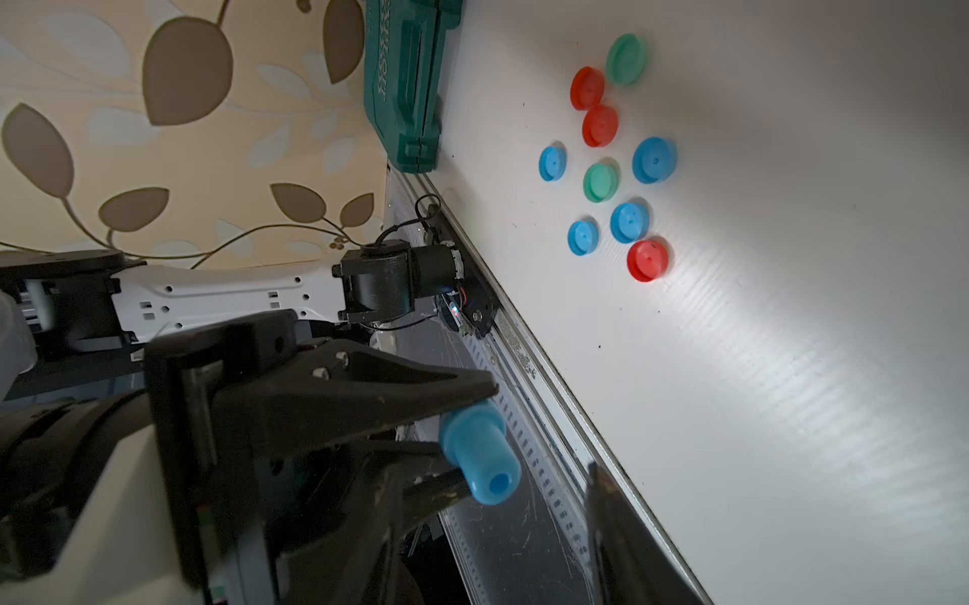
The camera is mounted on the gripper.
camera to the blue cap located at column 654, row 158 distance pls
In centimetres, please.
20.9cm

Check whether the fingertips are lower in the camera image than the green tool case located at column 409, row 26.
yes

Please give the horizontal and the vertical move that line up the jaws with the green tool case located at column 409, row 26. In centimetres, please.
left 9.5cm, up 16.9cm

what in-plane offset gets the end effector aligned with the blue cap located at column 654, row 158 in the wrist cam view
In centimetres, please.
right 9.7cm, up 6.5cm

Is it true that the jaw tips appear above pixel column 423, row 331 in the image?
no

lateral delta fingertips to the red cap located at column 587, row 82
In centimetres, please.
right 6.4cm

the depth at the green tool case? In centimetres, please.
36.8cm

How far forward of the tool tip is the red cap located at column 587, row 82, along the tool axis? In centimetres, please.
21.3cm

